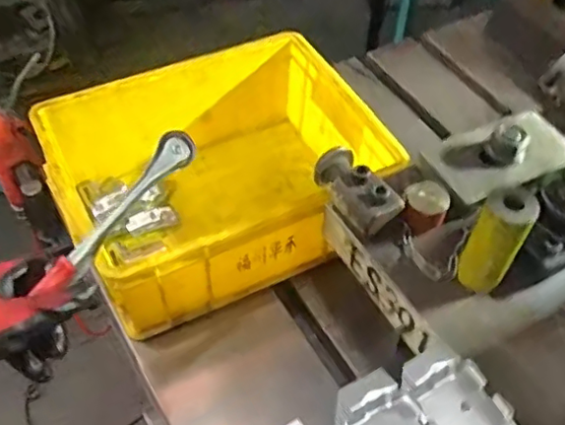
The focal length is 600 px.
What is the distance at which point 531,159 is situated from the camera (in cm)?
60.3

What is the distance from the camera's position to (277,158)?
794 mm

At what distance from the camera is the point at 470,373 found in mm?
418

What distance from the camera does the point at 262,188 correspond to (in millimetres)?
801

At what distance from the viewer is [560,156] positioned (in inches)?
24.33

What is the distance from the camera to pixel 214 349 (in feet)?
2.034

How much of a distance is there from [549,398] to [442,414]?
0.122 m

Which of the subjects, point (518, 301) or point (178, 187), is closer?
point (518, 301)

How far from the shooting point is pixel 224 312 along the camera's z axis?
656 mm

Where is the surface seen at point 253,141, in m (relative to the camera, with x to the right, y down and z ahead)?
(-0.038, -0.090, 0.810)

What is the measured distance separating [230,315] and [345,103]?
27.4 centimetres

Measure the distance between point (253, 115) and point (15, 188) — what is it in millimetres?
333

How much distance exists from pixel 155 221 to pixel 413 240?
320mm

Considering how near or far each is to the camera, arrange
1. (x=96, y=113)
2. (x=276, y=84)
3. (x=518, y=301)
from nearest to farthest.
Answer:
(x=518, y=301) → (x=96, y=113) → (x=276, y=84)

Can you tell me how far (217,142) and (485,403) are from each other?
1.713 feet

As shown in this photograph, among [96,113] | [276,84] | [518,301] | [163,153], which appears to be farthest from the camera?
[276,84]

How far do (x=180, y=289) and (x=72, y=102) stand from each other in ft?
0.798

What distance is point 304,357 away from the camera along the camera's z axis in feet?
1.996

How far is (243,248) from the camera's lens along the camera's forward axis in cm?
61.8

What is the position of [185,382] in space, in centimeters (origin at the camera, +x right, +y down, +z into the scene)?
(-10.0, 17.6, 59.7)

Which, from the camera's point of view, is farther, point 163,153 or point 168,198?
point 168,198

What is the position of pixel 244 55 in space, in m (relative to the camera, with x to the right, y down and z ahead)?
(-0.046, -0.186, 0.759)

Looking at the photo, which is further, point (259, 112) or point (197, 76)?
point (259, 112)
